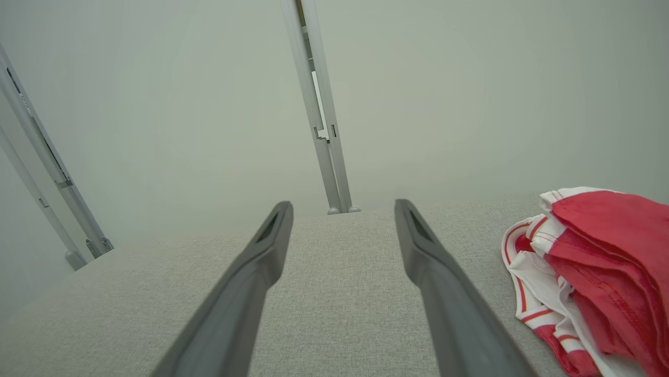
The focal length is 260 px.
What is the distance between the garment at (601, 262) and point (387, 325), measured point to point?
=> 185 mm
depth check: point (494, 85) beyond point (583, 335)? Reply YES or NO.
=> YES
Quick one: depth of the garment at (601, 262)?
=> 185 mm
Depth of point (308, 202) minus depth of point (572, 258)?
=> 651 mm
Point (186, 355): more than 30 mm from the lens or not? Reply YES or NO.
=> YES
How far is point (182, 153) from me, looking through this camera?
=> 861 mm
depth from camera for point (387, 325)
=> 256 mm
